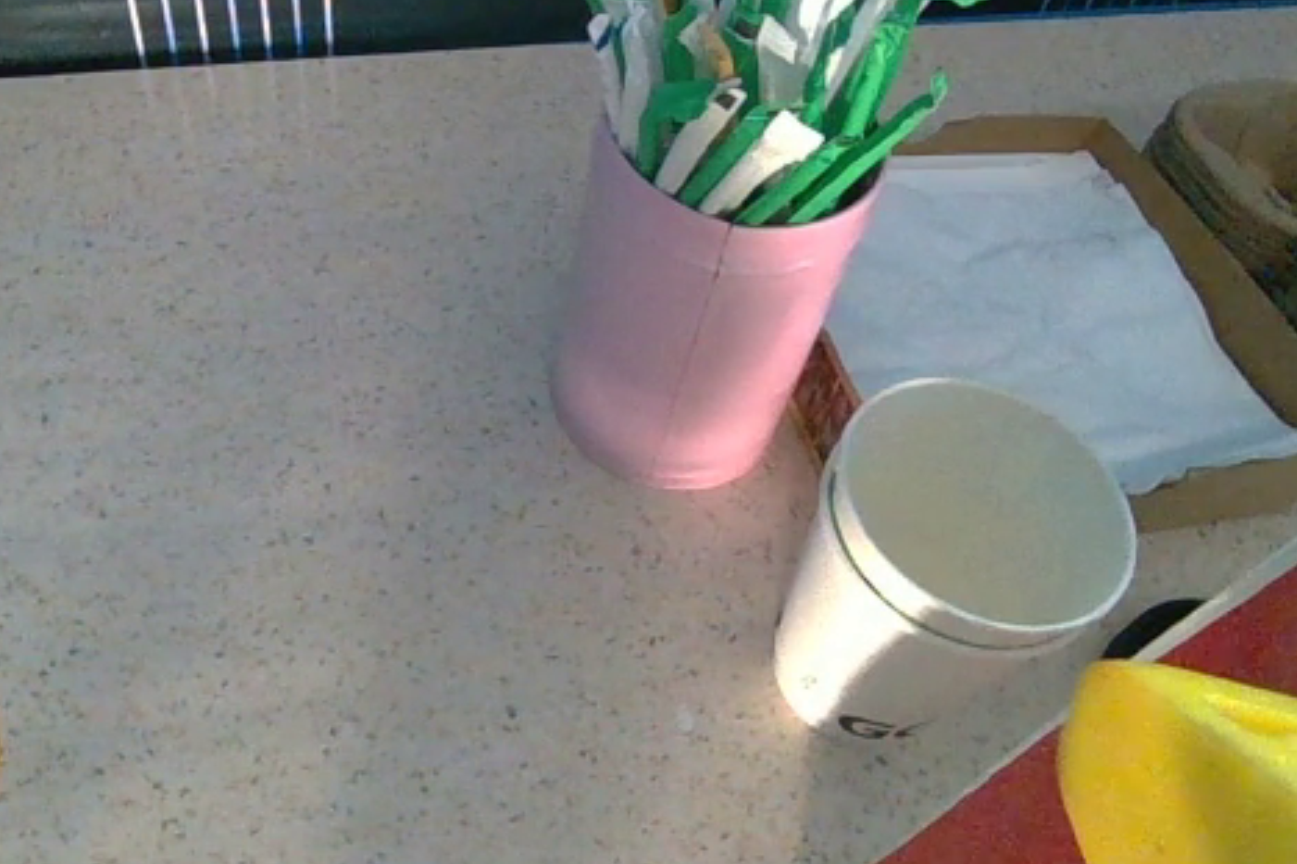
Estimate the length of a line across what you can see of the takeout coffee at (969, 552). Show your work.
Real size ≈ 11.3 cm
Opposite edges: (915, 726), (1017, 400)
Size in pixels = √((1017 − 915)² + (726 − 400)²) = 342 px
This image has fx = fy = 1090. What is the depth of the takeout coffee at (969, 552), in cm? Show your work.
Depth = focal length × real size / size in pixels = 1090 × 11.3 / 342 = 36.0 cm
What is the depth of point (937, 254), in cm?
52.7
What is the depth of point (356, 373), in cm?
49.0
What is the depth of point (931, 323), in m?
0.500
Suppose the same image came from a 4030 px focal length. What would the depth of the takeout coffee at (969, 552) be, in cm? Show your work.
Depth = focal length × real size / size in pixels = 4030 × 11.3 / 342 = 133.2 cm
